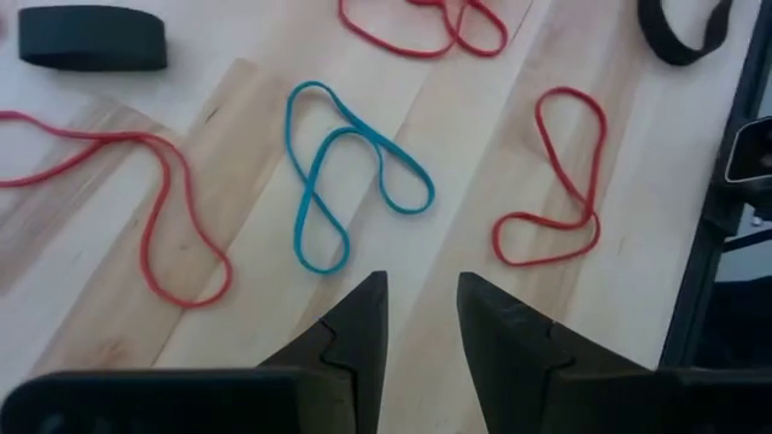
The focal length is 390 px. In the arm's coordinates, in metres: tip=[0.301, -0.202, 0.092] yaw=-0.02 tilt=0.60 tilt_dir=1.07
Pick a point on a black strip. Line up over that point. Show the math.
Black strip: pixel (76, 37)
Where the gripper would land: (359, 289)
Gap right in the image: about -0.124 m
Gap up in the image: about 0.103 m
Image right, in the arm's axes = (cos(yaw), sin(yaw)) = (cos(-0.02), sin(-0.02)) = (1.000, -0.020)
Image up, in the arm's axes = (-sin(yaw), cos(yaw)) = (0.020, 1.000)
Move = gap right * image right + gap up * image up = -0.124 * (1.000, -0.020) + 0.103 * (0.020, 1.000) = (-0.122, 0.105) m
New position = tip + move = (0.301, -0.202) + (-0.122, 0.105) = (0.179, -0.097) m
Distance to move = sqrt((-0.122)^2 + 0.105^2) = 0.161 m
Lined up already (within 0.02 m)? 0.161 >= 0.02, so no
